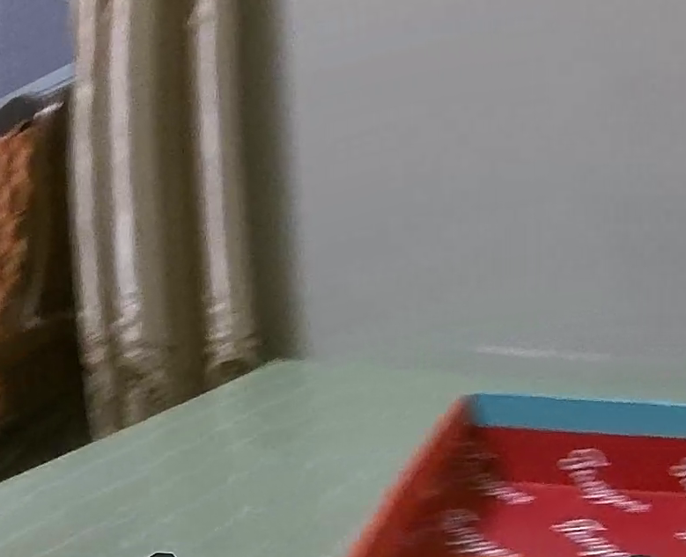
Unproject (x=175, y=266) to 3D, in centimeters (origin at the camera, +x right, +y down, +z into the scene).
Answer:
(-20.0, -1.9, 77.4)

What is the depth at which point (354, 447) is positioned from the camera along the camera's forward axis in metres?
0.465

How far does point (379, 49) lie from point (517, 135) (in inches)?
7.69

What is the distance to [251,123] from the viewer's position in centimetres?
83.2

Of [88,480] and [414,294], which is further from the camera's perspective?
[414,294]

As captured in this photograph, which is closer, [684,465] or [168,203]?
[684,465]

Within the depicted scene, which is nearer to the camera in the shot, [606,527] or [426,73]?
[606,527]

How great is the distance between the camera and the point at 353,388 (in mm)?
629

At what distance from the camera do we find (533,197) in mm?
657

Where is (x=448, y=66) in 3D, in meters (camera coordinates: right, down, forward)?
(0.110, -0.236, 0.692)

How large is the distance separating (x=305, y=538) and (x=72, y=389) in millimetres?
571

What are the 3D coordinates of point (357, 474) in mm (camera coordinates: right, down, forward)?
(8, 128, 418)

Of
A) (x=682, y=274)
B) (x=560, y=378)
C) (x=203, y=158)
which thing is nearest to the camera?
(x=682, y=274)

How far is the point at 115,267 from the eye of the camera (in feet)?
2.436

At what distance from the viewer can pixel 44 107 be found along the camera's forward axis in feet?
2.846

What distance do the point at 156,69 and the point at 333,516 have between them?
1.939ft

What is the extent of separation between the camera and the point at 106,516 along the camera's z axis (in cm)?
36.6

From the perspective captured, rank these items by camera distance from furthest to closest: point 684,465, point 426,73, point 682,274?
1. point 426,73
2. point 682,274
3. point 684,465

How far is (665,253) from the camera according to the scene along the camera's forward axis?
23.26 inches

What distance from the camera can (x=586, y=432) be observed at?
1.197 feet

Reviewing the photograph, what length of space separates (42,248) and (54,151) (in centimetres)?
13.5

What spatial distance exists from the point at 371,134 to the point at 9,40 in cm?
116.7

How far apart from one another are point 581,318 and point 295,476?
0.364 meters
